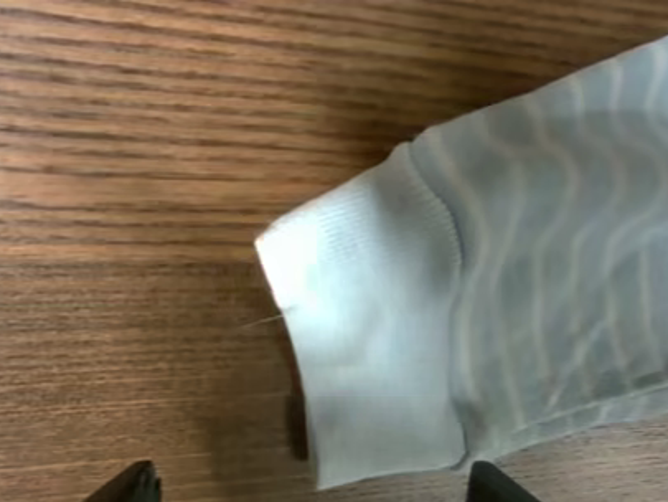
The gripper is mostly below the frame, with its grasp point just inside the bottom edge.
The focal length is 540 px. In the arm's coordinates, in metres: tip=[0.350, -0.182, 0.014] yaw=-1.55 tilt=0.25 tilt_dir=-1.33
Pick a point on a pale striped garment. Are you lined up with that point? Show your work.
Pale striped garment: pixel (571, 271)
Where the gripper would land: (285, 404)
Error right in the image: about 0.067 m
Error up in the image: about 0.027 m
Image right, in the arm's axes = (cos(yaw), sin(yaw)) = (cos(-1.55), sin(-1.55)) = (0.021, -1.000)
Image up, in the arm's axes = (-sin(yaw), cos(yaw)) = (1.000, 0.021)
Move = error right * image right + error up * image up = 0.067 * (0.021, -1.000) + 0.027 * (1.000, 0.021) = (0.028, -0.066) m
Target = tip + move = (0.350, -0.182) + (0.028, -0.066) = (0.378, -0.248) m
Distance to move = sqrt(0.028^2 + (-0.066)^2) = 0.072 m
Lined up (within 0.02 m)? 0.072 >= 0.02, so no
